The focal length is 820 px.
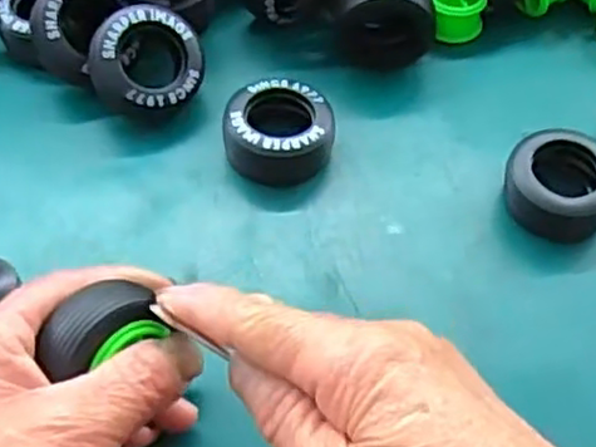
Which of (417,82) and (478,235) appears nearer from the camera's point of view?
(478,235)

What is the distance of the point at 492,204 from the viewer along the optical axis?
1.209 ft

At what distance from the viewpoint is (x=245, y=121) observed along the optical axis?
365mm

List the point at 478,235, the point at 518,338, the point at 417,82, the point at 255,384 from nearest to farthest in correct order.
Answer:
the point at 255,384, the point at 518,338, the point at 478,235, the point at 417,82

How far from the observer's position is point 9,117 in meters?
0.397

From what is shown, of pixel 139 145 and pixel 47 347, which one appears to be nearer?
pixel 47 347

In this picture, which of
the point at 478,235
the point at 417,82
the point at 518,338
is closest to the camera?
the point at 518,338

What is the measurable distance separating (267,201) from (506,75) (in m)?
0.154

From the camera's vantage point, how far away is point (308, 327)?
230 millimetres

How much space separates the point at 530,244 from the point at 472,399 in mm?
153

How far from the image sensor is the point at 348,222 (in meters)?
0.361

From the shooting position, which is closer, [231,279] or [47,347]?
[47,347]

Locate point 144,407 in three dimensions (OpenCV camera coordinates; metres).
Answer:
(-0.044, 0.053, 0.245)

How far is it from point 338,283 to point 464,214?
69 mm

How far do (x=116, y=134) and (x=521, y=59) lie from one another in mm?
214

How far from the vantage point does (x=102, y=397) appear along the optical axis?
0.239m

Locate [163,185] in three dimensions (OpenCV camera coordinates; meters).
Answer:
(-0.059, -0.017, 0.372)

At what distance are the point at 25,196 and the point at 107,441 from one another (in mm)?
164

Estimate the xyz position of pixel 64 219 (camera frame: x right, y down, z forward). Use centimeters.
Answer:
(-9.8, -0.2, 35.9)

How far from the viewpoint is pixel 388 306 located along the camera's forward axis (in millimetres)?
331

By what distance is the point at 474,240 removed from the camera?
35.6cm

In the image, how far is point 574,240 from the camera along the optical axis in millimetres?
355

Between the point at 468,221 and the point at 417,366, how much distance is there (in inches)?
6.06
